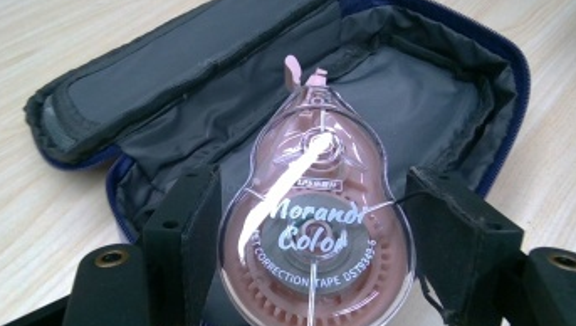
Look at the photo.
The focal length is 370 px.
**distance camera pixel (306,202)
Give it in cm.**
7.8

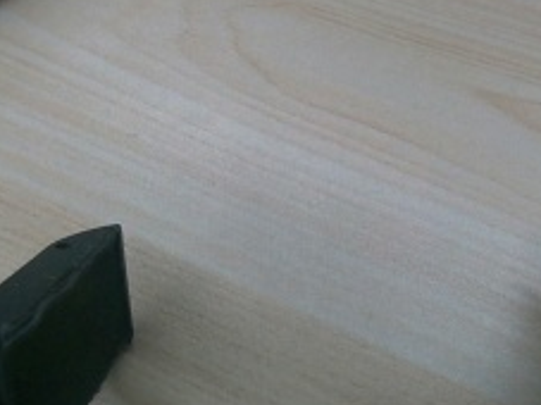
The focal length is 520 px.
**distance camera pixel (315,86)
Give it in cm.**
13.2

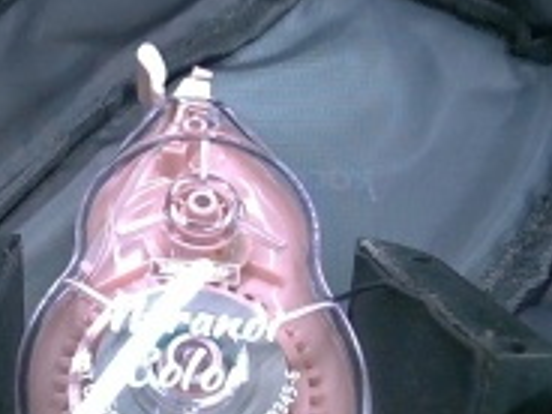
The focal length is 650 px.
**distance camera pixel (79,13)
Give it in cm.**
15.2

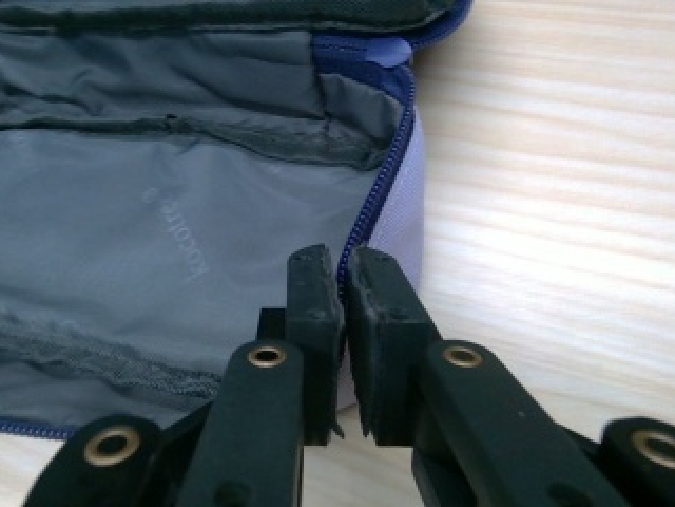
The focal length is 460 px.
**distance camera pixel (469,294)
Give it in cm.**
14.7

